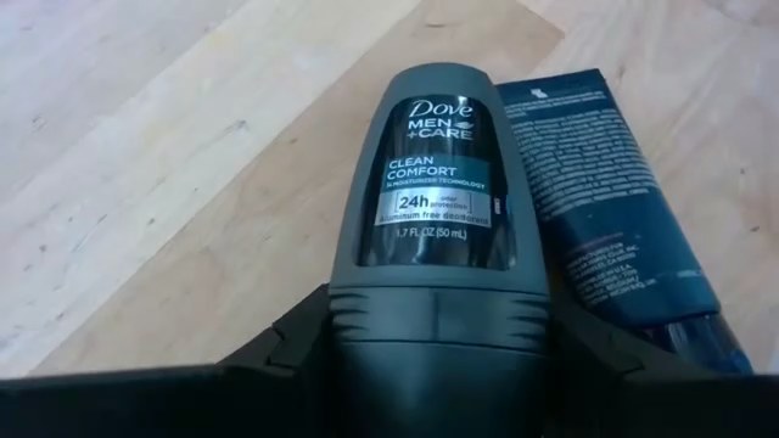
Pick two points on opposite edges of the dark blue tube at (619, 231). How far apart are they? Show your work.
Actual size ≈ 3.0 cm
Opposite edges: (558, 263), (668, 206)
Size in pixels = √((668 - 558)² + (263 - 206)²) = 124 px
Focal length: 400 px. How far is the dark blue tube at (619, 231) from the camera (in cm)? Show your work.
Distance = focal length · actual size / size in pixels = 400 · 3.0 / 124 = 9.7 cm
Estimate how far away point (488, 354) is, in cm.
7.2
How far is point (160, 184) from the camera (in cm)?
11.4
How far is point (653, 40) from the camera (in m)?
0.127
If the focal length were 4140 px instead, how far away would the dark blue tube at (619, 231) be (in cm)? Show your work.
Distance = focal length · actual size / size in pixels = 4140 · 3.0 / 124 = 100.2 cm
